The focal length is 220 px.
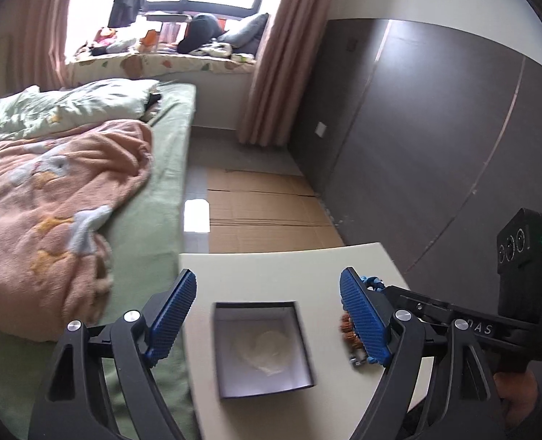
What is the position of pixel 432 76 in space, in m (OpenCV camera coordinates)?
(0.653, -0.566, 0.581)

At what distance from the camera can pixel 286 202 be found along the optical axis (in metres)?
1.307

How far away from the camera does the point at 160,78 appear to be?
123.4 cm

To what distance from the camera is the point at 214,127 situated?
1650 millimetres

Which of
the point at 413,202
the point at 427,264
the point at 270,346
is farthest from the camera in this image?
the point at 413,202

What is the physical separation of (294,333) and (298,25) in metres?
1.667

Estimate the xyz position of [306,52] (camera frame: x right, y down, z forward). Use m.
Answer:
(0.258, -1.189, 1.250)

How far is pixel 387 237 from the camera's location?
0.889 meters

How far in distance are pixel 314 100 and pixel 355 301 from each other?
1645 mm

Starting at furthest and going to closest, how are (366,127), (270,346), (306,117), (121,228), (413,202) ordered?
(306,117), (366,127), (413,202), (121,228), (270,346)

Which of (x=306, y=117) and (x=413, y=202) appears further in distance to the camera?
(x=306, y=117)

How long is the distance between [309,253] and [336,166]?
0.953 m

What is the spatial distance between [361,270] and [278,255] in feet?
0.587

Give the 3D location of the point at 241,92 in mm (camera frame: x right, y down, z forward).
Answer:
(-223, -968, 1489)

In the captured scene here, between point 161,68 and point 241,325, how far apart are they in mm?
1695

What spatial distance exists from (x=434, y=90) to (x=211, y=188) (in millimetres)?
1214

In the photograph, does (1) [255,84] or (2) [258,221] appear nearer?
(2) [258,221]

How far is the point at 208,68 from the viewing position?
1292mm

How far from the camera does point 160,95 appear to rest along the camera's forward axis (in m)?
0.745

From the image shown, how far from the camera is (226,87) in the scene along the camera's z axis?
1.436 meters

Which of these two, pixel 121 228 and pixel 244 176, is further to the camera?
pixel 244 176

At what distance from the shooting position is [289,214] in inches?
48.62

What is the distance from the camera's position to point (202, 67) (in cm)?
127.5
